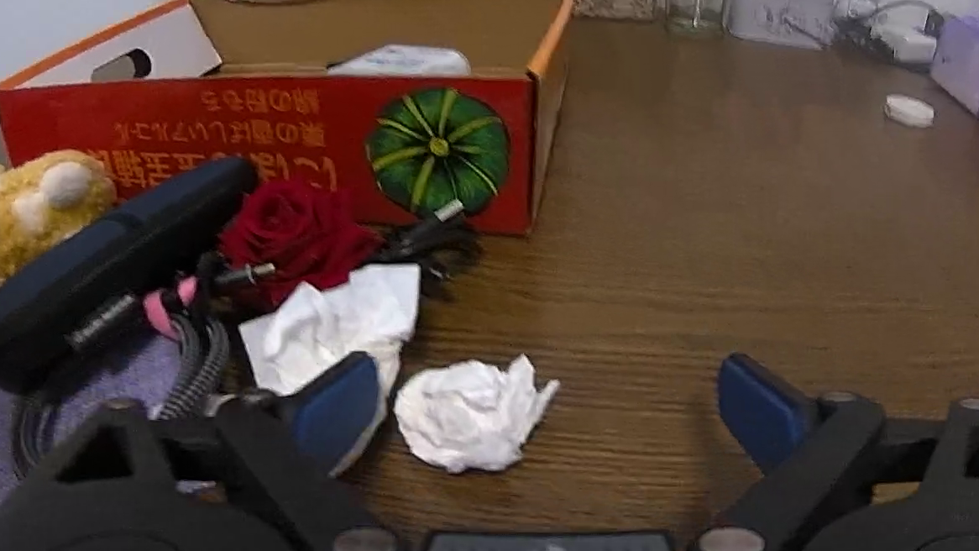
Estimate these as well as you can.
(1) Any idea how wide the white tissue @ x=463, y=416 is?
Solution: Approx. 1.6 in
